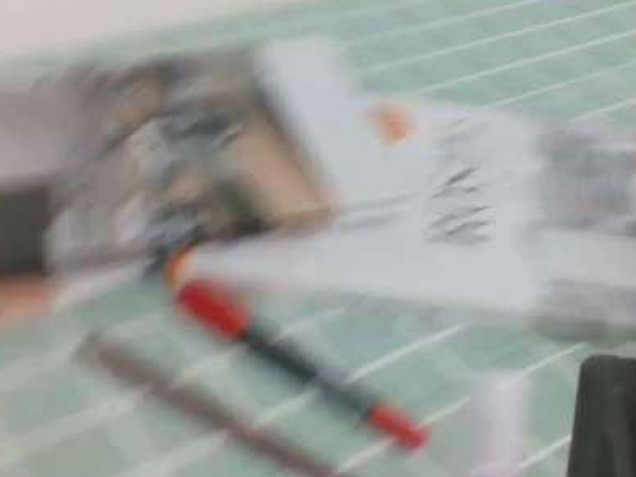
Input: Length of the straight line joining the point at [401, 255] and the point at [459, 313]? (Unit: m)
Output: 0.046 m
Input: How far away does the point at [429, 396] sit from the point where this was shot? (Unit: m)
Output: 0.458 m
Input: For the log: distance between the point at [497, 143] and the point at [438, 154]? (Unit: m)
Output: 0.043 m
Input: Give the depth of the point at [401, 255] relative to the camera. (Unit: m)
Output: 0.518 m
Input: How far away from the viewer does the point at [218, 403] sit? (Unit: m)
Output: 0.448 m
Input: What's the camera's distance to the point at [214, 391]? (Unit: m)
Output: 0.454 m
Input: Less than 0.4 m from the camera: is that where the point at [438, 154] is?
Output: no
